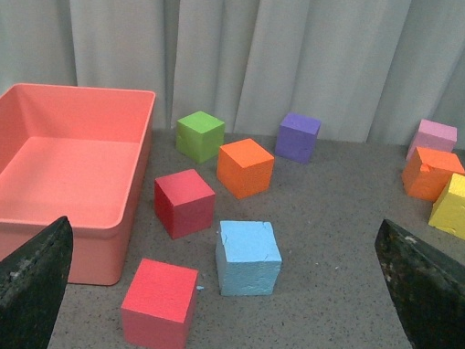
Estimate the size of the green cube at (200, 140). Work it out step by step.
Physical size: about 9.7 cm
Opposite edges: (200, 111), (200, 163)
Apparent size = 163 - 111 = 52 px
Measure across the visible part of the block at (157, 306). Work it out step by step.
Physical size: about 8.2 cm
Opposite edges: (148, 347), (168, 264)
Apparent size = sqrt((168 - 148)^2 + (347 - 264)^2) = 85 px
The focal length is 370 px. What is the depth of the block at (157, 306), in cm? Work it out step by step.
Depth = focal length * physical size / apparent size = 370 * 8.2 / 85 = 35.7 cm
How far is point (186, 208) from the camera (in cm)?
46.1
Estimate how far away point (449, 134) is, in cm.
63.2
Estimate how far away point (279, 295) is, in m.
0.42
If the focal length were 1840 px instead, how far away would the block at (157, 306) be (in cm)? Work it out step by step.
Depth = focal length * physical size / apparent size = 1840 * 8.2 / 85 = 177.5 cm
